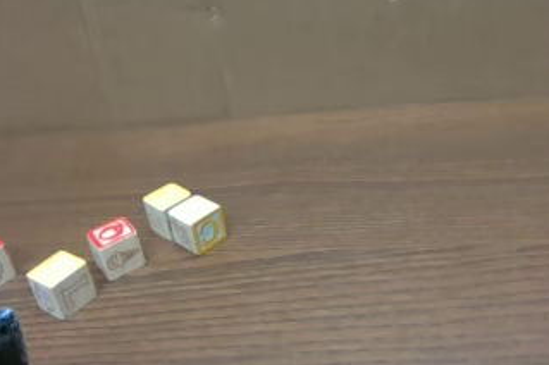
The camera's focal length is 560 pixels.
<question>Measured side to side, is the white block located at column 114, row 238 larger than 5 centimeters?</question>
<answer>No.</answer>
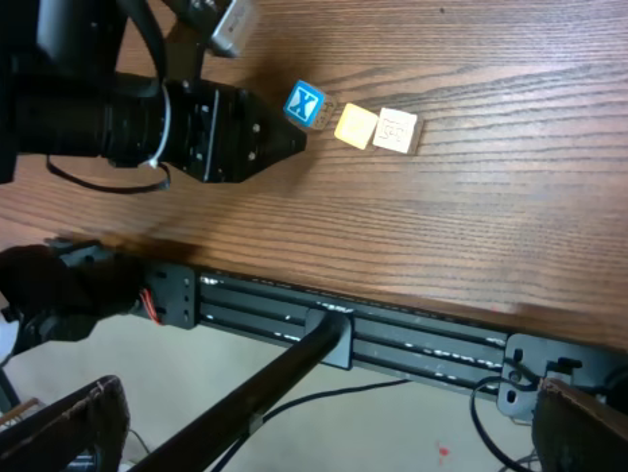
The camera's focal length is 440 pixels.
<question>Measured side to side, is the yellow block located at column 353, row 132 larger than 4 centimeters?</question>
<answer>No.</answer>
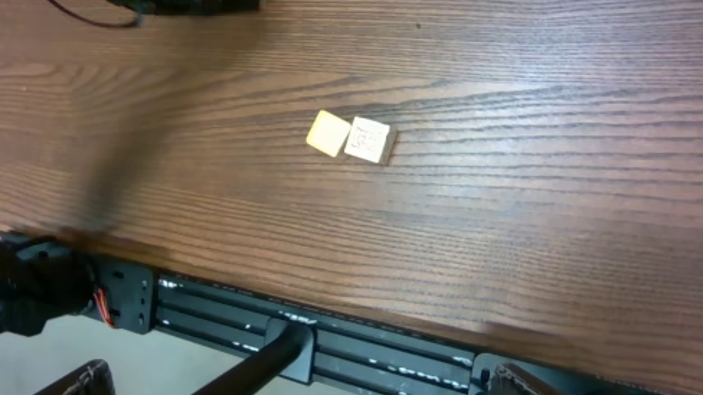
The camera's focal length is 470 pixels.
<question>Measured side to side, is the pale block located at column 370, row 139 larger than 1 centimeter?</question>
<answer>Yes.</answer>
